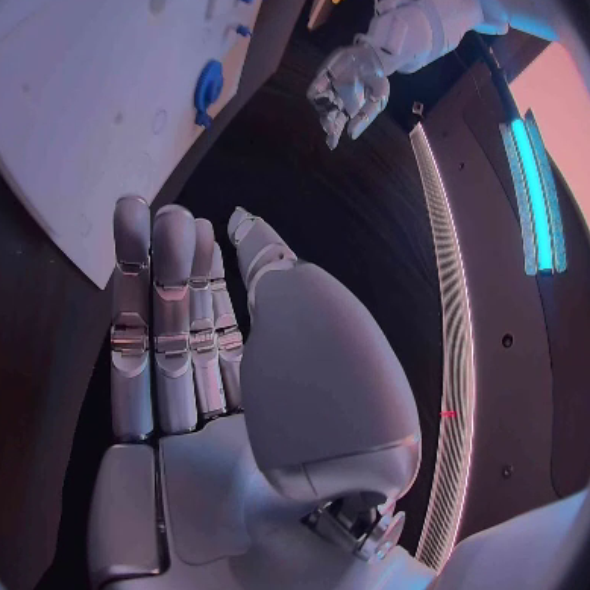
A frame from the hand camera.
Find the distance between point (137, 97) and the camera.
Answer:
Roughly 10.4 centimetres.
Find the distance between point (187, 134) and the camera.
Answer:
Roughly 23.1 centimetres.
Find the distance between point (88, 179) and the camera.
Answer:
Roughly 9.3 centimetres.
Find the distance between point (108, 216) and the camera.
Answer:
Roughly 13.8 centimetres.
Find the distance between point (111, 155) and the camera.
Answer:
Roughly 10.8 centimetres.
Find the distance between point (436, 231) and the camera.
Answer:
Roughly 196.0 centimetres.
